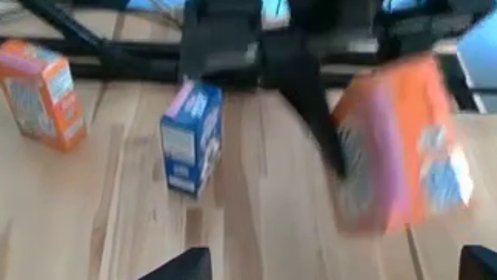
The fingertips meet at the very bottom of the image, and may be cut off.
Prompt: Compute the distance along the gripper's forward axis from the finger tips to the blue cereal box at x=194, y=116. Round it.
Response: 0.42 m

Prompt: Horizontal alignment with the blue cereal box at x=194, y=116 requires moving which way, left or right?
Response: left

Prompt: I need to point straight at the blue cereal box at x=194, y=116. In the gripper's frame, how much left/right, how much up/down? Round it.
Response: left: 0.12 m and down: 0.07 m

